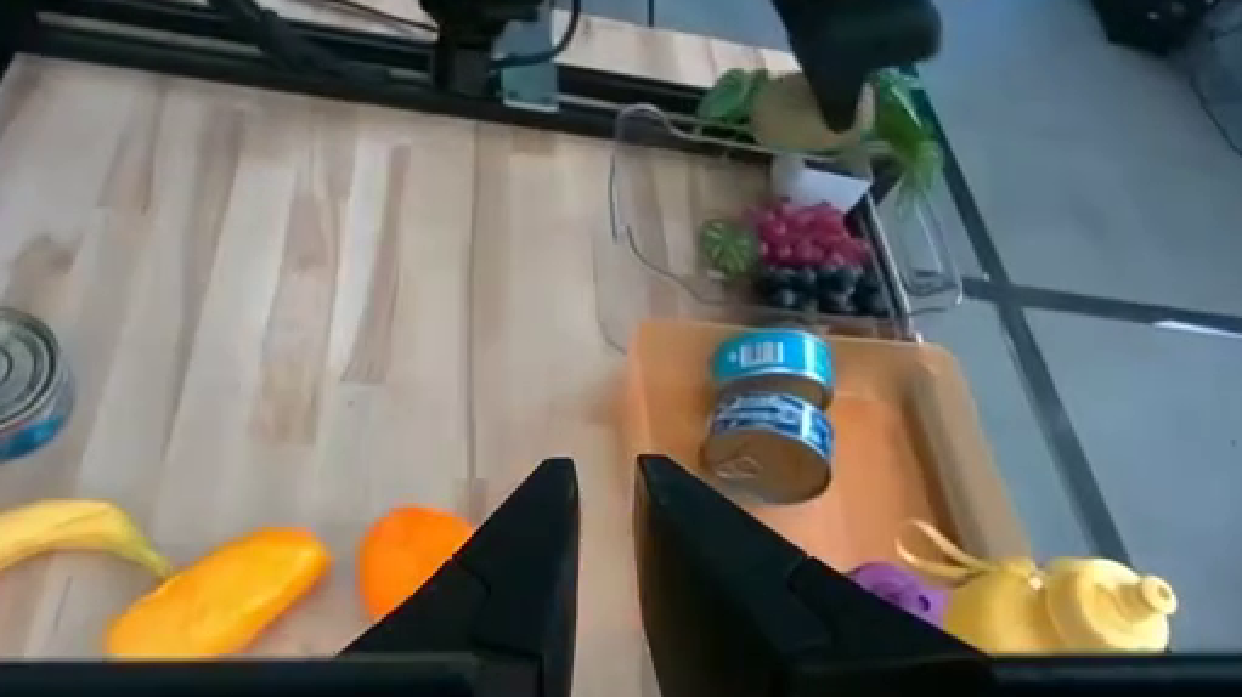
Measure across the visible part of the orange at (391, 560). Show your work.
True span ≈ 6.1 cm
Edges: (360, 590), (443, 512)
Span in pixels = sqrt((443 - 360)^2 + (590 - 512)^2) = 114 px
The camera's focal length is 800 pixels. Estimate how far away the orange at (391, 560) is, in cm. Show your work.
Depth = focal length * true span / span in pixels = 800 * 6.1 / 114 = 42.8 cm
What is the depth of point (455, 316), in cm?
58.8
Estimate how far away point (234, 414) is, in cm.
50.8
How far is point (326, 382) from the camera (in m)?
0.535
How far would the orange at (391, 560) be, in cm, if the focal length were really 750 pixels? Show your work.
Depth = focal length * true span / span in pixels = 750 * 6.1 / 114 = 40.1 cm
